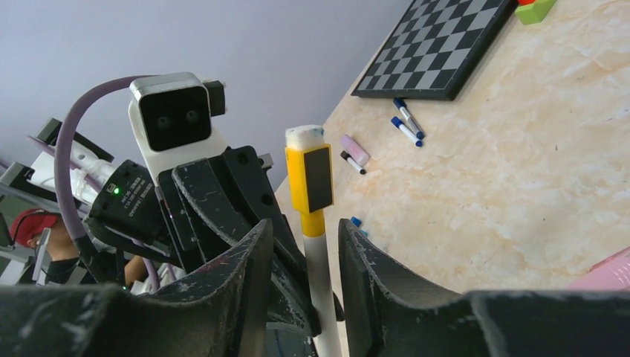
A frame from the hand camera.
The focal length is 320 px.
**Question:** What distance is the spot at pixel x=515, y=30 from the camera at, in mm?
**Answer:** about 439 mm

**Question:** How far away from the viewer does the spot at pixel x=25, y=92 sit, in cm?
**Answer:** about 69.7 cm

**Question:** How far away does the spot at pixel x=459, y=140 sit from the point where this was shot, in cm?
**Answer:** about 41.8 cm

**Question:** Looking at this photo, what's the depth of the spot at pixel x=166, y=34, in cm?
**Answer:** about 72.4 cm

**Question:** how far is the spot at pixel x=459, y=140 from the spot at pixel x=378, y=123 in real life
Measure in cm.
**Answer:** about 21.3 cm

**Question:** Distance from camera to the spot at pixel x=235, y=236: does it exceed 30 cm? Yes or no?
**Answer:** no

